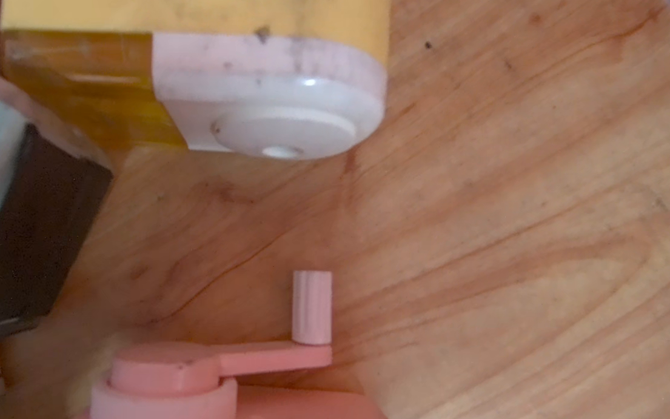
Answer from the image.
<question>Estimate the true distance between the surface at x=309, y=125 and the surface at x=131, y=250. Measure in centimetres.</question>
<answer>6.8</answer>
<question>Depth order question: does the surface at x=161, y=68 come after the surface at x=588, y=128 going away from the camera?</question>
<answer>no</answer>
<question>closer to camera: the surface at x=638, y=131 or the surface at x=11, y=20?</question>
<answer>surface at x=11, y=20</answer>
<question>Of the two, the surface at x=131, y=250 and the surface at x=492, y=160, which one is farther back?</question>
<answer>surface at x=492, y=160</answer>
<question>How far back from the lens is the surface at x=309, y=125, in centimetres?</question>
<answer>9.4</answer>
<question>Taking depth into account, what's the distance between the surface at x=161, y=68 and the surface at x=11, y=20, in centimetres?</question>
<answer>3.3</answer>
